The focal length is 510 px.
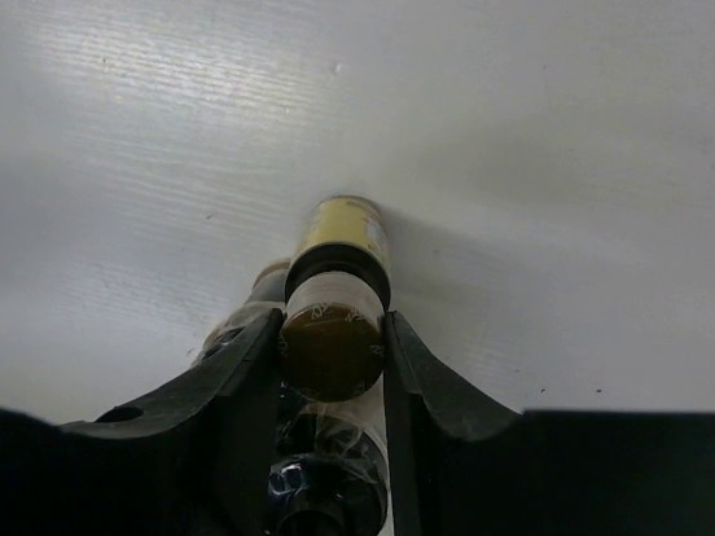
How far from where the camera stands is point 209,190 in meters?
0.268

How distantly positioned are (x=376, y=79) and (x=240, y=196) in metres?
0.092

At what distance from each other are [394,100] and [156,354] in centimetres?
19.4

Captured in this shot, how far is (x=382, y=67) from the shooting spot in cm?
25.1

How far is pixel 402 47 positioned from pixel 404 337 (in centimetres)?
17.6

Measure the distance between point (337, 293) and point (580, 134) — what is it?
184 millimetres

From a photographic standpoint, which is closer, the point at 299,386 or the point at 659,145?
the point at 299,386

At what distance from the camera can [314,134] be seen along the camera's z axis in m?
0.260

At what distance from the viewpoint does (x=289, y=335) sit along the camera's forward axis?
0.400ft

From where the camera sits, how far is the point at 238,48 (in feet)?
0.817

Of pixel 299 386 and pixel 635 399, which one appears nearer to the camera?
pixel 299 386

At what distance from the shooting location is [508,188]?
26.6 centimetres

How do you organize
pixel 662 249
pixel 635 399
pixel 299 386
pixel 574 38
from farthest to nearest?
1. pixel 635 399
2. pixel 662 249
3. pixel 574 38
4. pixel 299 386

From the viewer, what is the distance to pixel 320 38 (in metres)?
0.247

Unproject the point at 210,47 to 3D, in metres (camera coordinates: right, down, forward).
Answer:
(-0.073, -0.110, 0.249)

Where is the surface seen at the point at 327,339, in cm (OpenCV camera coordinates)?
(-0.8, 1.9, 13.6)

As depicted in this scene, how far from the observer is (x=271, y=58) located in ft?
0.821

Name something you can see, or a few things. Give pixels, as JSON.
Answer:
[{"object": "tan cap", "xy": [333, 339]}]
